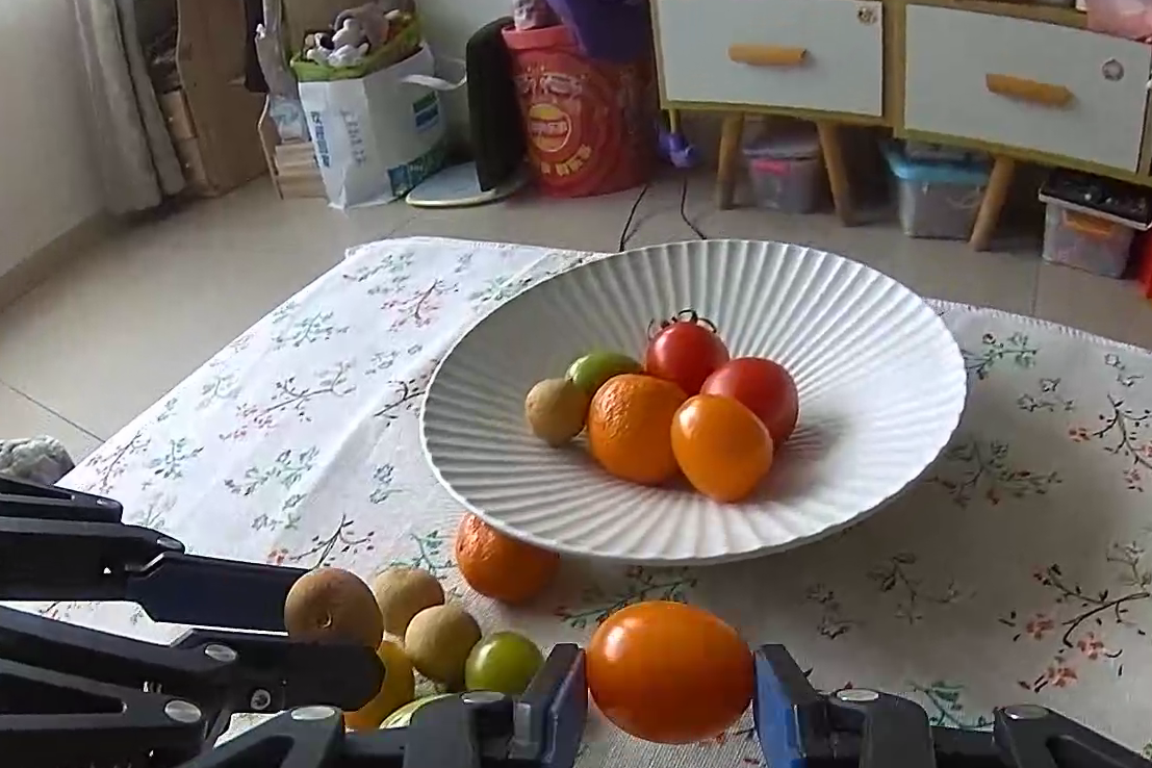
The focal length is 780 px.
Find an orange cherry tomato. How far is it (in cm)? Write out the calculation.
Location: (669, 670)
Edges: (669, 600), (669, 743)
Size in the image = 743 - 600 = 143 px
True size ≈ 2.6 cm
Depth = focal length · true size / size in the image = 780 · 2.6 / 143 = 14.2 cm
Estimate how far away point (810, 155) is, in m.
1.173
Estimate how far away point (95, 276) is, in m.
1.599
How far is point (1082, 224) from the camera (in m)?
1.016
